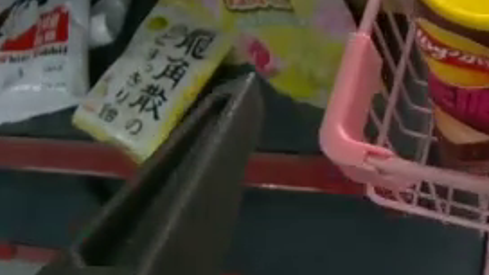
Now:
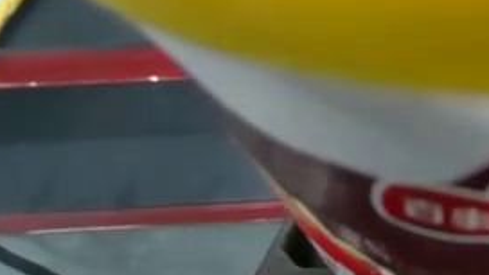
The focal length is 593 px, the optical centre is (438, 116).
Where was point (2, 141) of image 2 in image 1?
hidden
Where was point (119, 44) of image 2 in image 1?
[283, 150]
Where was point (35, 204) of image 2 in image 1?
[221, 266]
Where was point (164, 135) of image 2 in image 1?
[344, 212]
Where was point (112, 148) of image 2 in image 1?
[295, 219]
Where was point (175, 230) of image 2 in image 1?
out of view
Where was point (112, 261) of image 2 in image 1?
out of view
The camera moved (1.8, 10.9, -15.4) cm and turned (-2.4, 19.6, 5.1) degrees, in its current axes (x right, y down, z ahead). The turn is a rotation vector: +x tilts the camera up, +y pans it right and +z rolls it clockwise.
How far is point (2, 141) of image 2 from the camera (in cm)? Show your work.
In image 1: hidden, so can't triangulate
Depth by eye ≈ 98.7 cm
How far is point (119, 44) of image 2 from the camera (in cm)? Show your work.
In image 1: (283, 150)
Lens distortion: small
With the camera's turn undone = (283, 150) rotated by (2.4, -19.6, -5.1) degrees = (39, 155)
Shift in y = 155 − 44 = 111 px
Pixels from centre = 155 − 116 = 39 px
Depth = (focal length × move down − pixels from centre × move ahead) / shift = (593 × 10.9 − 39 × (-15.4)) / 111 = (6463.7 − (-600.6)) / 111 = 7064.3 / 111 = 63.6 cm
